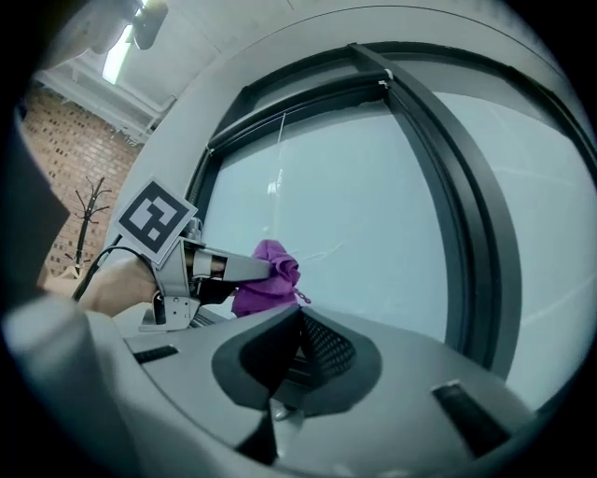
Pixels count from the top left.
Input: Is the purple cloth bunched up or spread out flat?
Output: The purple cloth is bunched up.
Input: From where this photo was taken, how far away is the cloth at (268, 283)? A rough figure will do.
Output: It's 0.18 m away.
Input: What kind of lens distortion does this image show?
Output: Fisheye, with dark rounded corners
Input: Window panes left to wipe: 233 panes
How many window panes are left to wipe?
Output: 233 panes
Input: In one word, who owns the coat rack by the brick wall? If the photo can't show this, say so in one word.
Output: Unknown
